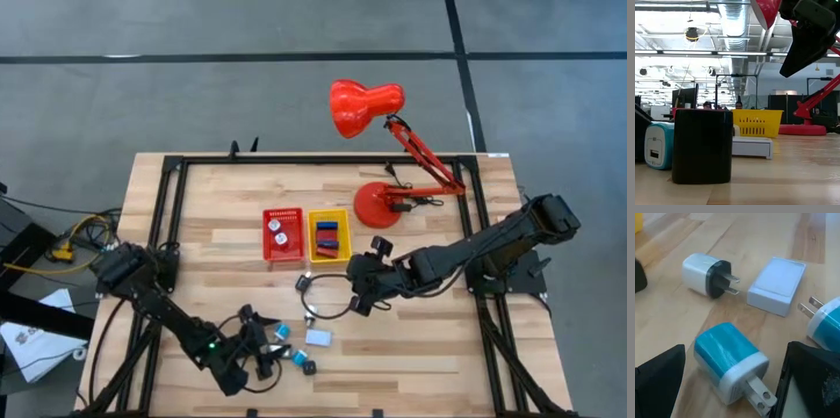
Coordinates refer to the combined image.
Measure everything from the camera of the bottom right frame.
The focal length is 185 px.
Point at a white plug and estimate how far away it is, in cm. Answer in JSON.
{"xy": [704, 274], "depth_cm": 15.6}
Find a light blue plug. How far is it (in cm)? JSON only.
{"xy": [730, 359], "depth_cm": 10.0}
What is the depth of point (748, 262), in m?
0.219
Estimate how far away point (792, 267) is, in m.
0.181
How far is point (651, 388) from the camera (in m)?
0.065
